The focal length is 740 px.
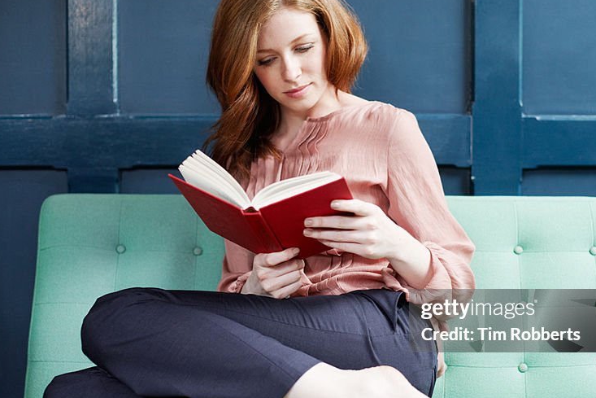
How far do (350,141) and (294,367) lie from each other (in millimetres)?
546

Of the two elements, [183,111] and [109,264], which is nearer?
[109,264]

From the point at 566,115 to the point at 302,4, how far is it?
2.81ft

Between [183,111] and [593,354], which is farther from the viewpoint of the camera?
[183,111]

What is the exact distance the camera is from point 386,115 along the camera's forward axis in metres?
1.49

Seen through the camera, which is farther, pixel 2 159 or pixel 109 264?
pixel 2 159

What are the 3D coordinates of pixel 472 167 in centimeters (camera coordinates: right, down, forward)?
(46, -8, 195)

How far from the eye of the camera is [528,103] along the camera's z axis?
1.97m

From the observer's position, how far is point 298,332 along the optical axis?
126 cm

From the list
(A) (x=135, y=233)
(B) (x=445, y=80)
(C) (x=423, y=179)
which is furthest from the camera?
(B) (x=445, y=80)

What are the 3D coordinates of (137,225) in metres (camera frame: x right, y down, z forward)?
(-0.36, 0.06, 1.67)

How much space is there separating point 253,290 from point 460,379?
0.48 m

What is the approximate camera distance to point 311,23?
1507mm

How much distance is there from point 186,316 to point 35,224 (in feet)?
3.28

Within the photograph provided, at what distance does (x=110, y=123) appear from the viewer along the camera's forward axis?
1990 millimetres

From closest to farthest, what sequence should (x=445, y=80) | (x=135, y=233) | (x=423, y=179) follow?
1. (x=423, y=179)
2. (x=135, y=233)
3. (x=445, y=80)

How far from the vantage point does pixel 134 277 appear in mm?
1639

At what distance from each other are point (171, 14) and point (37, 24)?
364 mm

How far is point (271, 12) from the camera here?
4.89 ft

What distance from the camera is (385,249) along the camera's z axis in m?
1.26

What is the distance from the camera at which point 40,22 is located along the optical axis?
6.69 ft

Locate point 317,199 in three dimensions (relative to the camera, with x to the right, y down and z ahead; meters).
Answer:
(0.03, 0.00, 1.15)

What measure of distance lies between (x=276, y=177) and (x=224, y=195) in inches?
14.6
